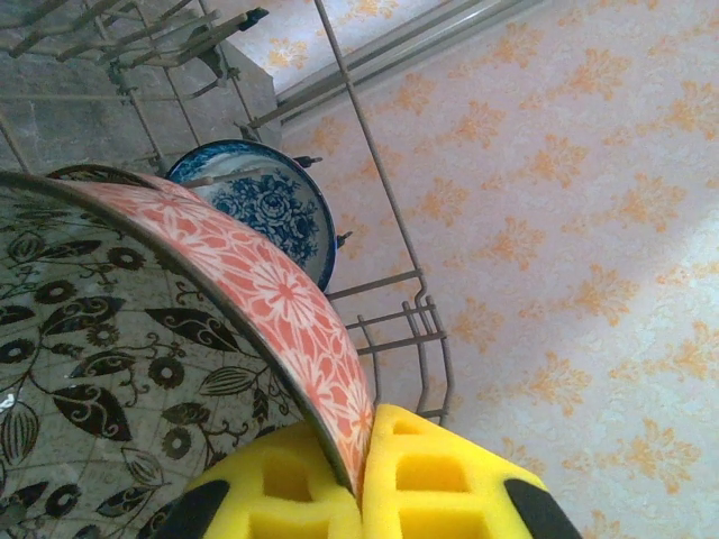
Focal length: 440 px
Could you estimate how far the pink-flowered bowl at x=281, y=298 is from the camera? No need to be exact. About 0.07 m
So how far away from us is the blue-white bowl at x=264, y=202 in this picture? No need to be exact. About 0.30 m
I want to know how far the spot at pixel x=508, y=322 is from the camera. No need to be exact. About 0.45 m
